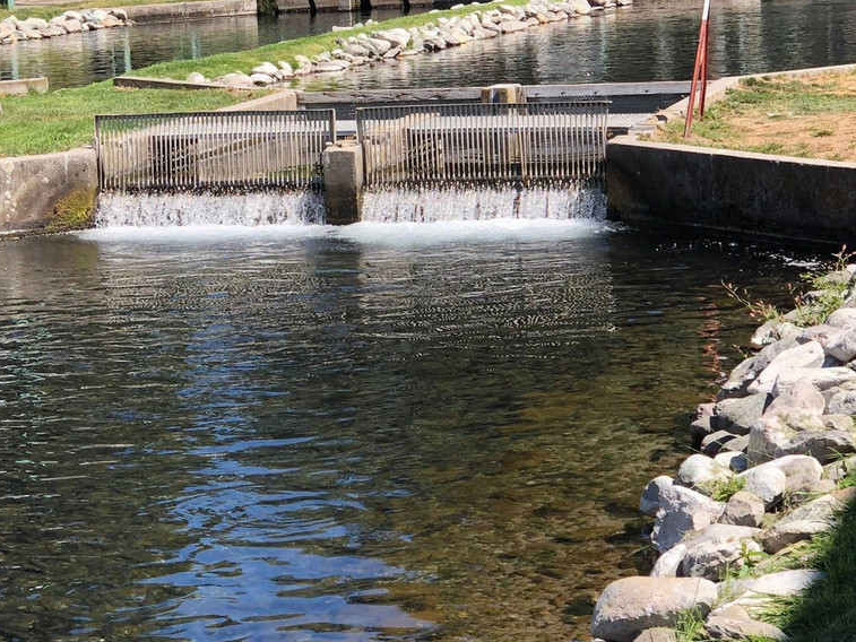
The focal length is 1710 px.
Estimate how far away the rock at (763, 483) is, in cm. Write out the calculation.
Endpoints: (766, 463), (766, 509)
Physical size ≈ 18.7 cm
Size in pixels = 509 - 463 = 46 px
Distance = focal length * physical size / size in pixels = 1710 * 18.7 / 46 = 695.2 cm
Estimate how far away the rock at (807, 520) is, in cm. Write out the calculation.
Endpoints: (762, 545), (844, 503)
Physical size ≈ 34.6 cm
Size in pixels = sqrt((844 - 762)^2 + (545 - 503)^2) = 92 px
Distance = focal length * physical size / size in pixels = 1710 * 34.6 / 92 = 643.1 cm
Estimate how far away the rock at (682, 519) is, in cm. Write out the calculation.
Endpoints: (692, 489), (661, 553)
Physical size ≈ 29.6 cm
Size in pixels = sqrt((692 - 661)^2 + (553 - 489)^2) = 71 px
Distance = focal length * physical size / size in pixels = 1710 * 29.6 / 71 = 712.9 cm
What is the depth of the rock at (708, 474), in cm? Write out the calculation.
Endpoints: (683, 461), (728, 479)
Physical size ≈ 21.8 cm
Size in pixels = sqrt((728 - 683)^2 + (479 - 461)^2) = 48 px
Distance = focal length * physical size / size in pixels = 1710 * 21.8 / 48 = 776.6 cm
